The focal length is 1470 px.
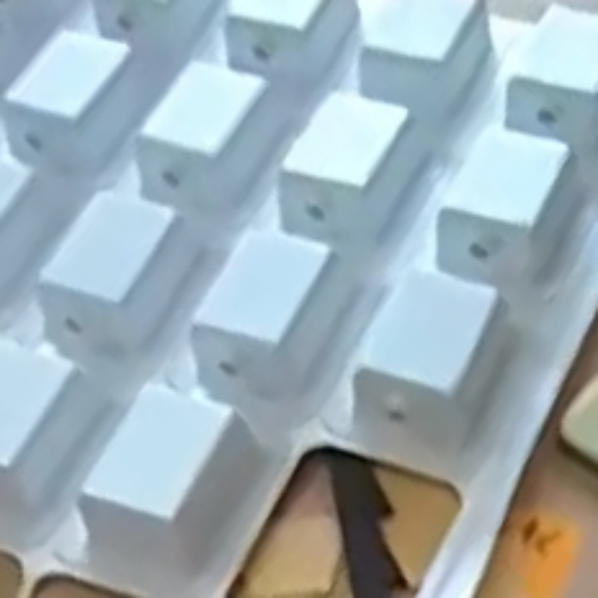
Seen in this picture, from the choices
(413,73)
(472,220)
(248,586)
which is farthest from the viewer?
(413,73)

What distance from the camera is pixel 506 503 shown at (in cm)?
51.3

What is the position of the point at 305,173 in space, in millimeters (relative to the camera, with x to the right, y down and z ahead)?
(3, -50, 600)

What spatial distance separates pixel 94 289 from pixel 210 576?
0.13 m

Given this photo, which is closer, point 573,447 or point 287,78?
point 573,447

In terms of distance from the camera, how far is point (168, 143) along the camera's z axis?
62.1 centimetres

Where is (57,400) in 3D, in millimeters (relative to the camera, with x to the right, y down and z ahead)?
(-88, 38, 542)

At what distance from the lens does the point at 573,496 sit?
52.3 cm

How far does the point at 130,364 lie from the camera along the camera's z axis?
1.912 feet

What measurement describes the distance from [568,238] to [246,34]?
18.1 cm

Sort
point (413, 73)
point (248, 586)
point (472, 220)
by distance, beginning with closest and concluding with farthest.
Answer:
1. point (248, 586)
2. point (472, 220)
3. point (413, 73)

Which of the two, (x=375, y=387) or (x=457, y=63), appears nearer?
(x=375, y=387)

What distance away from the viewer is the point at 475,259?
574 millimetres

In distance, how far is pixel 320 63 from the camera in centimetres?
66.6

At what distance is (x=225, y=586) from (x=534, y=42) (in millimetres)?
288

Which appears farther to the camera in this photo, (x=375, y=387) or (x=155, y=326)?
(x=155, y=326)

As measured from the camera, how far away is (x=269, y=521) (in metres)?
0.53

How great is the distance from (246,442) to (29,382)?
8.3 cm

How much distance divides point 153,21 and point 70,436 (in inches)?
9.12

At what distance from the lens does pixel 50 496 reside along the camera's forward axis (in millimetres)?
534

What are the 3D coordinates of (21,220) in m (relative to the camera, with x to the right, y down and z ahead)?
(-0.113, -0.031, 0.612)

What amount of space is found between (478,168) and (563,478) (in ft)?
0.44

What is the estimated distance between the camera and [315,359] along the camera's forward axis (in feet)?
1.85
